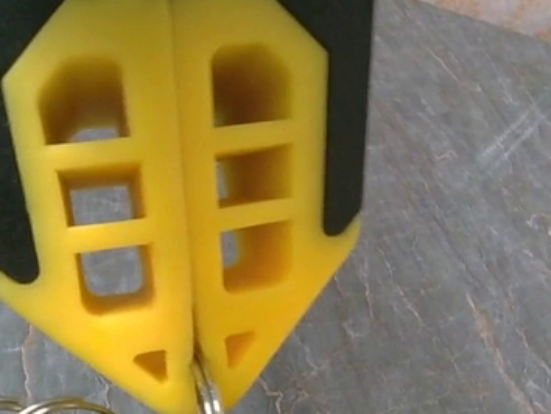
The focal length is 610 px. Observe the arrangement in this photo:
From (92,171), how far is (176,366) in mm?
31

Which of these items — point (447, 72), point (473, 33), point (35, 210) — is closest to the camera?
point (35, 210)

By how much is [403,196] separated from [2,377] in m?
0.30

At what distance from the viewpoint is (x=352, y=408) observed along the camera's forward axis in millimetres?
333

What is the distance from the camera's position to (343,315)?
369mm

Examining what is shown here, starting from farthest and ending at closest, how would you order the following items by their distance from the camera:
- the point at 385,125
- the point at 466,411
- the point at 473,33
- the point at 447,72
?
1. the point at 473,33
2. the point at 447,72
3. the point at 385,125
4. the point at 466,411

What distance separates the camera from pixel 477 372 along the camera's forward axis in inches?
15.05

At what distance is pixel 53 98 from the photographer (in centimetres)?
7.3

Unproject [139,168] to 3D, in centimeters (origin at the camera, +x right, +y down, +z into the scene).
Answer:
(-1.7, -0.5, 7.7)

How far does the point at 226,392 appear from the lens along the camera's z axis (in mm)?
91

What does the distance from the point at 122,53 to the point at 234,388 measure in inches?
2.03

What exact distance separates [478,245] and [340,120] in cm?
40.0

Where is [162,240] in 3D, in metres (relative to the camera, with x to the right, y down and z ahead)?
(-0.015, 0.004, 0.080)

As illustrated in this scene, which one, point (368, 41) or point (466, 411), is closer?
point (368, 41)

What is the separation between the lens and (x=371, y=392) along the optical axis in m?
0.34

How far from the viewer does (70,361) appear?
288 millimetres

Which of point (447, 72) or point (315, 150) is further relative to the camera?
point (447, 72)

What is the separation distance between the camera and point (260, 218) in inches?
3.31

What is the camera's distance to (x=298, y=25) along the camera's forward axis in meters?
0.08

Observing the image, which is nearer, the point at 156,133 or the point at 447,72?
the point at 156,133

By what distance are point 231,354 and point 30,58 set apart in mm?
50

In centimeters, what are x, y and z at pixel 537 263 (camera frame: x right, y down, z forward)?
(19.7, 4.3, 47.0)

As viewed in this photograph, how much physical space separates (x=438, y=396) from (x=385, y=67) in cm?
30.4
